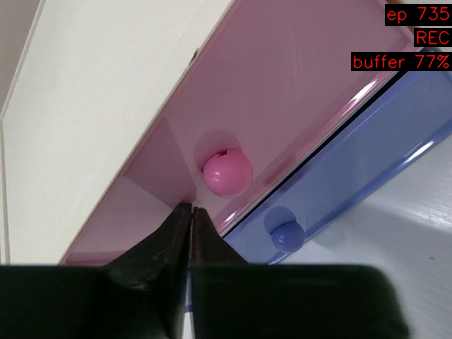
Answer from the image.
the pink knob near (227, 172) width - 18mm.
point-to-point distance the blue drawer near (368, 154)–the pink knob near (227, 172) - 86mm.
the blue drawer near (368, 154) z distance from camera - 167mm.
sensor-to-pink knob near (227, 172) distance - 122mm.
